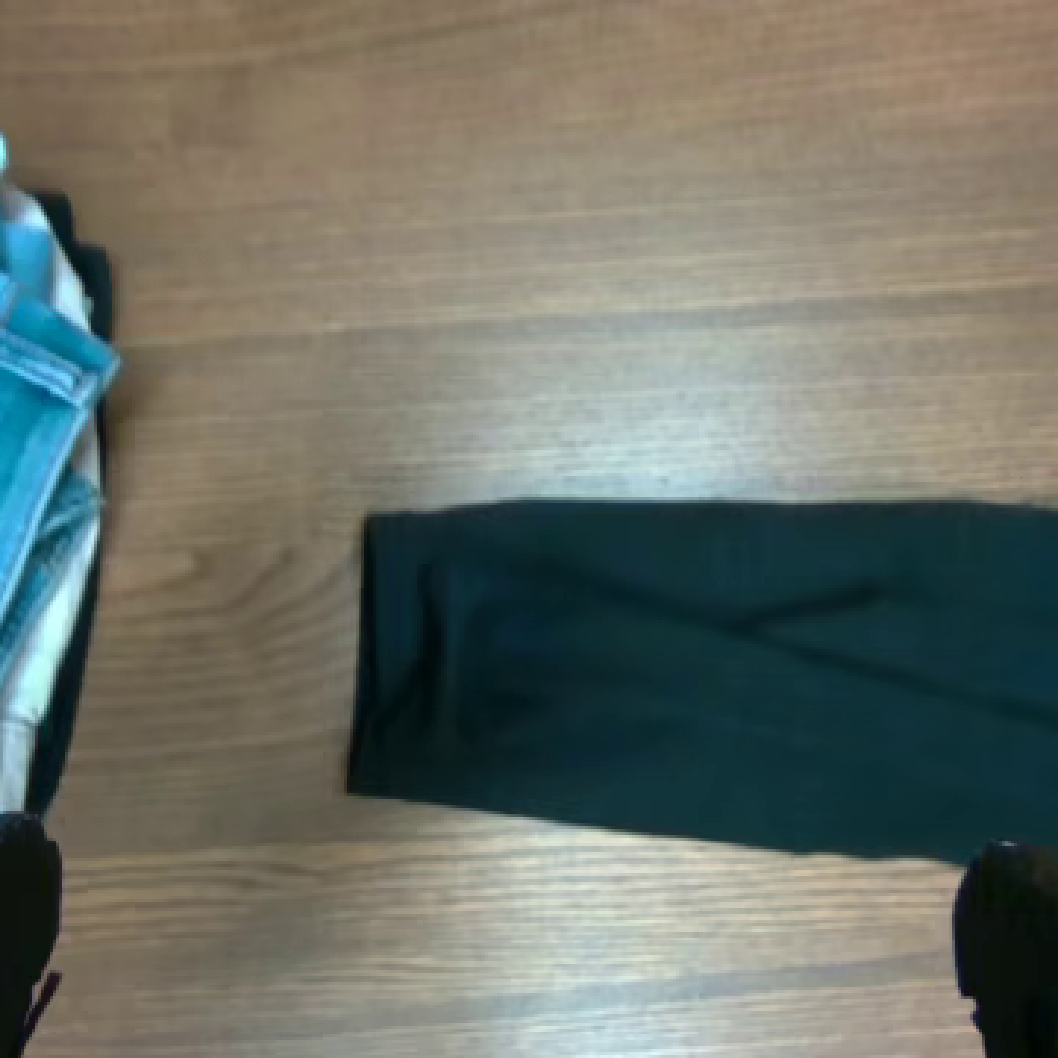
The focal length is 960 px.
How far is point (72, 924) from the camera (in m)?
0.385
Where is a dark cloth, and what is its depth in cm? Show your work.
Position in the image: (841, 677)
Endpoints: (894, 854), (932, 503)
Size in the image = sqrt((932 - 894)^2 + (854 - 503)^2) = 353 px
True size: about 15.2 cm
Depth = focal length * true size / size in the image = 960 * 15.2 / 353 = 41.3 cm
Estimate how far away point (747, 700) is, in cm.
40.6
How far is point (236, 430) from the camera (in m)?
0.402
